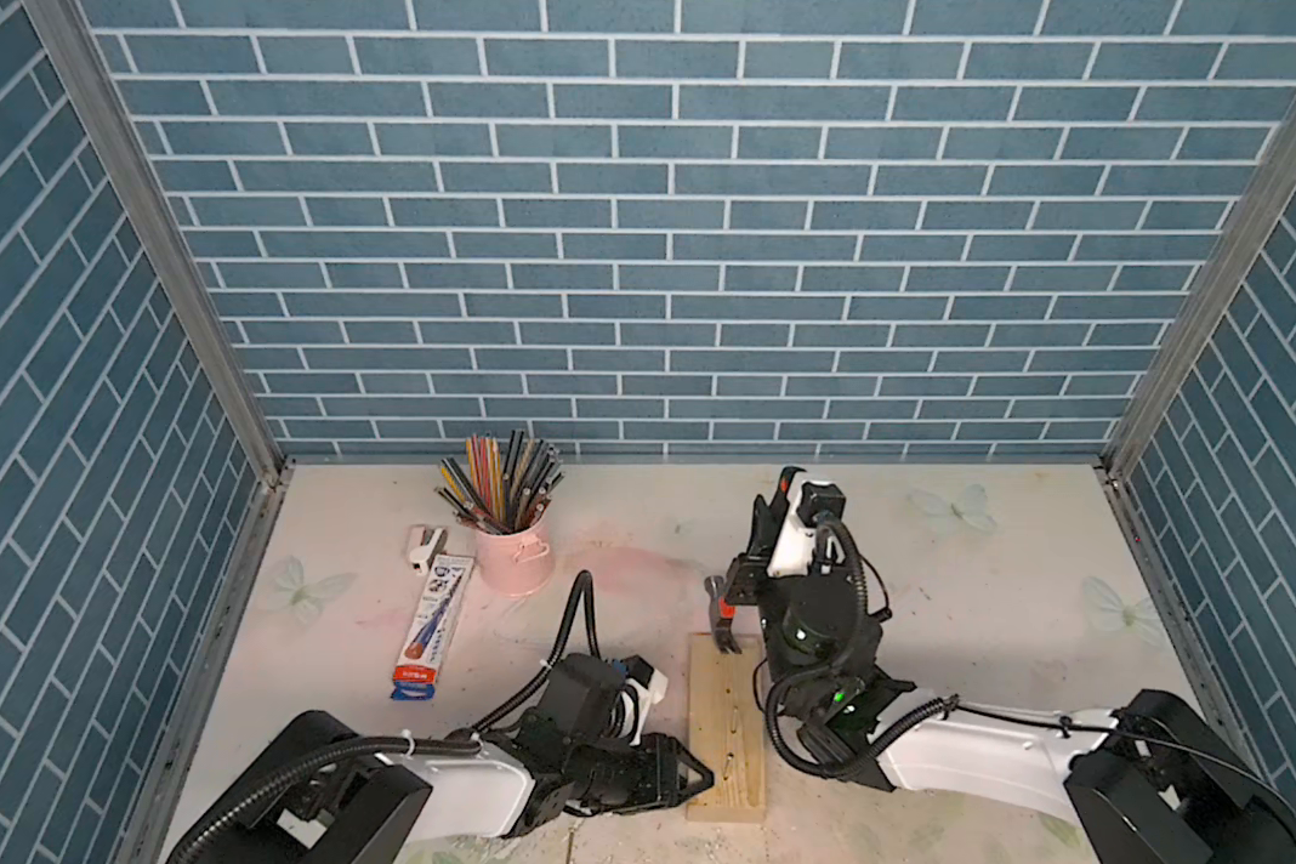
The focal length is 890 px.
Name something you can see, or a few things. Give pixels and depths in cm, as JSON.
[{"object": "white blue pencil box", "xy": [419, 664], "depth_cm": 100.9}, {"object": "pink metal pencil bucket", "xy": [512, 564], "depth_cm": 103.2}, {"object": "bundle of coloured pencils", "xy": [492, 486], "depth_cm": 104.4}]
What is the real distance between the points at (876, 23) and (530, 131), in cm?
35.1
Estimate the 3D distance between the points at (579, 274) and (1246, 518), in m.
0.81
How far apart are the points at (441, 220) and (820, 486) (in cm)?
55.8
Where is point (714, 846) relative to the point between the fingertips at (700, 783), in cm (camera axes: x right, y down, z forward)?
1.3, 6.0, -1.2
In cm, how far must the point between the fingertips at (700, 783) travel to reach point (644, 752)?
10.3
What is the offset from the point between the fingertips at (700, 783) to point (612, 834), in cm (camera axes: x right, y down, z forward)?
-9.0, 5.3, 0.3
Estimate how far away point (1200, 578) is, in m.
1.11
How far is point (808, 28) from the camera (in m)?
0.83
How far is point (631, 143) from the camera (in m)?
0.93
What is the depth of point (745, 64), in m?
0.87
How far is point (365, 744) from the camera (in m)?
0.54
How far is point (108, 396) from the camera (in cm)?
91.9
